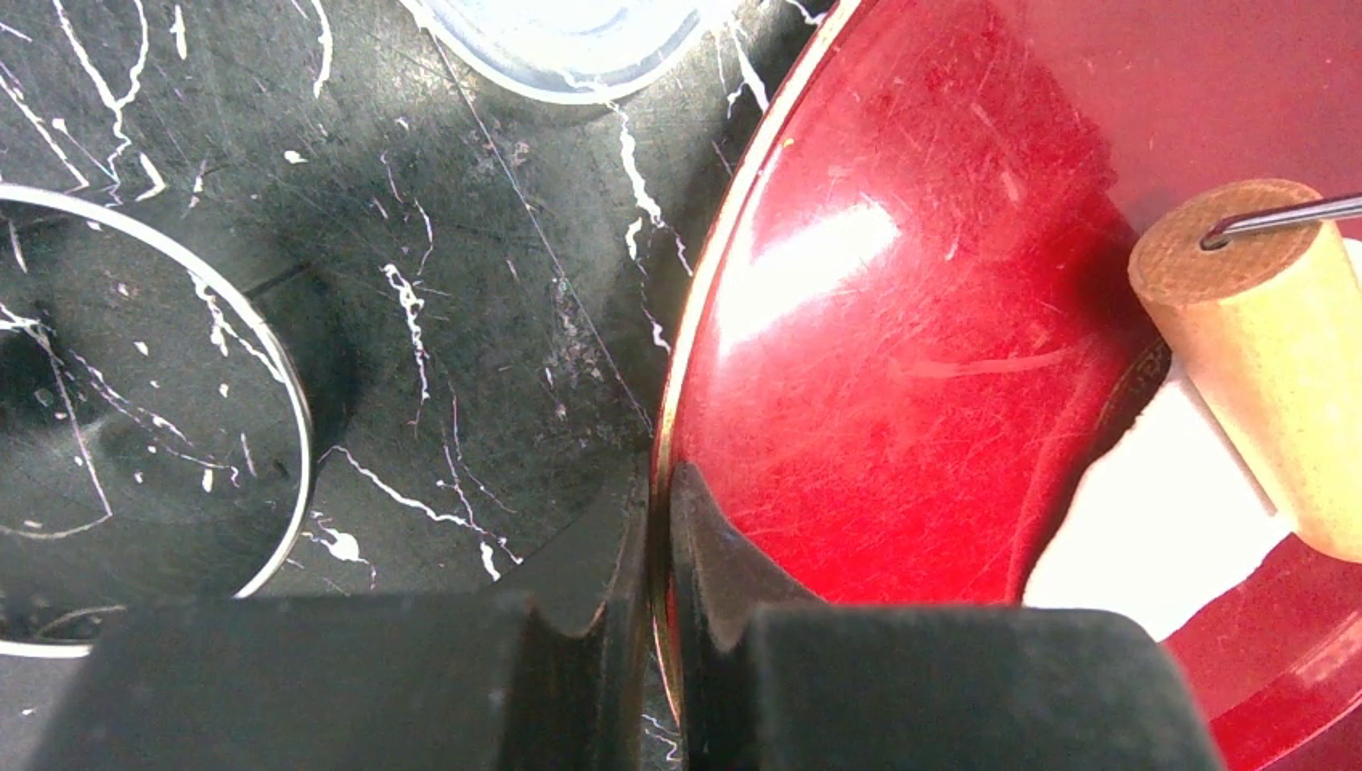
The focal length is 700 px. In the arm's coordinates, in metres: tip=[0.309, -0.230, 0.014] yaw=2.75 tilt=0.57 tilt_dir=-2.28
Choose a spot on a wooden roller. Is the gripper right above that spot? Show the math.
Wooden roller: pixel (1255, 301)
Going straight down, the gripper lands at: (656, 473)
Gap right in the picture ≈ 0.103 m
Gap up in the picture ≈ 0.041 m
Picture right, in the arm's axes = (cos(yaw), sin(yaw)) = (cos(2.75), sin(2.75)) = (-0.924, 0.382)
Picture up, in the arm's axes = (-sin(yaw), cos(yaw)) = (-0.382, -0.924)
Move = gap right × picture right + gap up × picture up = 0.103 × (-0.924, 0.382) + 0.041 × (-0.382, -0.924) = (-0.111, 0.001) m
New position = tip + move = (0.309, -0.230) + (-0.111, 0.001) = (0.198, -0.229) m
Distance to move = √((-0.111)² + 0.001²) = 0.111 m
Lined up (within 0.02 m)? 0.111 ≥ 0.02, so no
